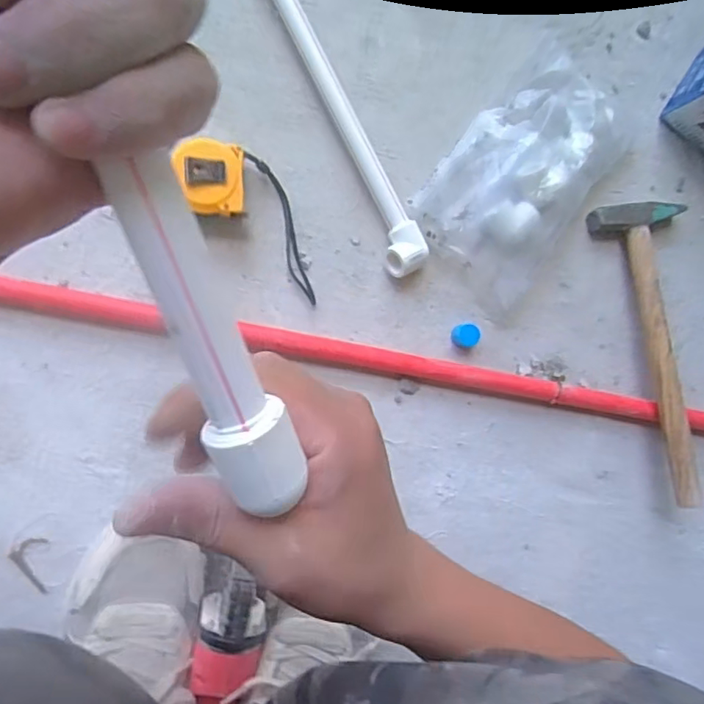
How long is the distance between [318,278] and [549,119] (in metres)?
0.27

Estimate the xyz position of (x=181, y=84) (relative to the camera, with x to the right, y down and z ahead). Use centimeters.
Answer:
(-4.1, -6.5, 13.4)

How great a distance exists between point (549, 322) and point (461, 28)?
1.022ft

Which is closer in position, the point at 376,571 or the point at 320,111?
the point at 376,571

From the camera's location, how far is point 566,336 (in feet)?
1.89

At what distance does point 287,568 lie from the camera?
20.4 cm

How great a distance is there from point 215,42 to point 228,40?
13 mm

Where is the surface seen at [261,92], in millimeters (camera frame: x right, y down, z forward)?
(-86, -244, 519)

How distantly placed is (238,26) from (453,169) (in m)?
0.24

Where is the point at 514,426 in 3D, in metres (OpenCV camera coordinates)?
(0.164, 0.076, 0.559)

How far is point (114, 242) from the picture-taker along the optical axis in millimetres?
487

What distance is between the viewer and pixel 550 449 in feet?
1.86

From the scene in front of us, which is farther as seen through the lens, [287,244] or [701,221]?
[701,221]

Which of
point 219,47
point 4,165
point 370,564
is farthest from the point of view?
point 219,47

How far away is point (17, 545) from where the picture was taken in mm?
470

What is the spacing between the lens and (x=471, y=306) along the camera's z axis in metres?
0.56

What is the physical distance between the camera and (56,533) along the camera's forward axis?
0.48 meters

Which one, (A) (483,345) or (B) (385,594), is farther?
(A) (483,345)

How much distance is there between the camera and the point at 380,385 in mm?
538

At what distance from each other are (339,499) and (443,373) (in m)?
0.33

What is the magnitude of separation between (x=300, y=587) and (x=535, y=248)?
0.43 meters

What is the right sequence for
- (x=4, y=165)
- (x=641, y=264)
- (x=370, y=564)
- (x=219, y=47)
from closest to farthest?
(x=4, y=165) → (x=370, y=564) → (x=219, y=47) → (x=641, y=264)

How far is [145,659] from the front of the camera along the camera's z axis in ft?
1.38
